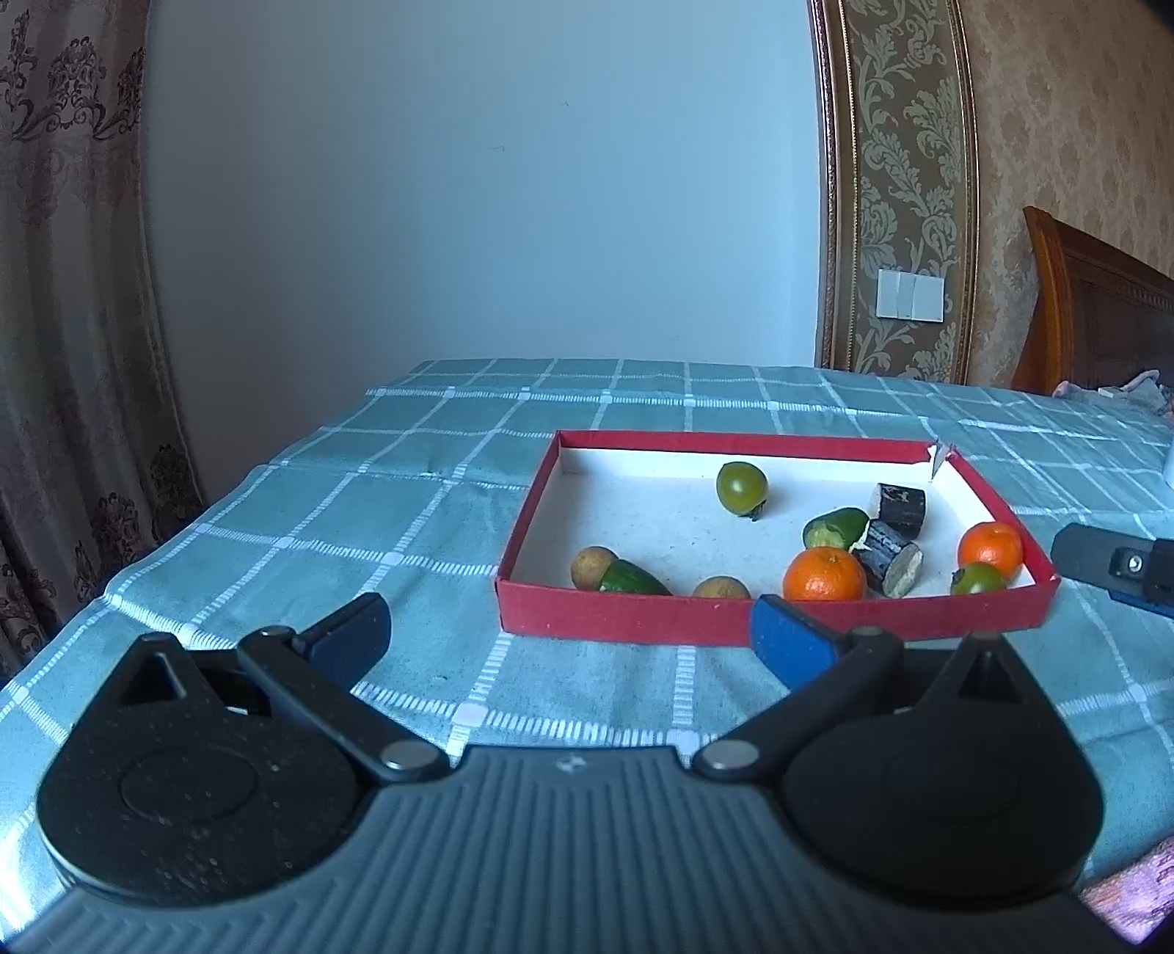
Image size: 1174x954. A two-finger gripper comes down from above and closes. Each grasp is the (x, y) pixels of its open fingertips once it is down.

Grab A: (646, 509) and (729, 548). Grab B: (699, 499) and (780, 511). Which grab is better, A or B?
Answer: B

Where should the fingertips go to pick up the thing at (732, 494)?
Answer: [[699, 501], [779, 514]]

